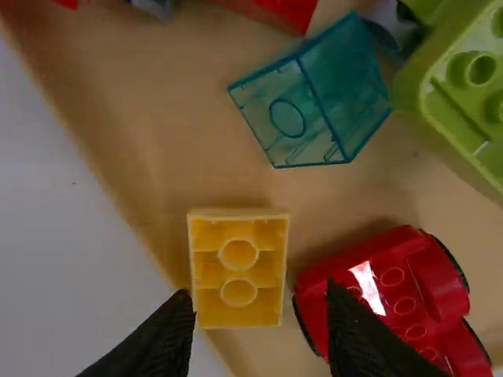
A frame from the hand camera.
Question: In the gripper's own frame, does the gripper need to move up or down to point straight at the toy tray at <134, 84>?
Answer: up

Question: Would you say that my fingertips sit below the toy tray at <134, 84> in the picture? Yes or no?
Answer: yes

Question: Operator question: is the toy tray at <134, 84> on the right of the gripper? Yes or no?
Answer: no

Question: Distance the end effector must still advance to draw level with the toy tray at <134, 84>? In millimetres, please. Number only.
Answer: 38

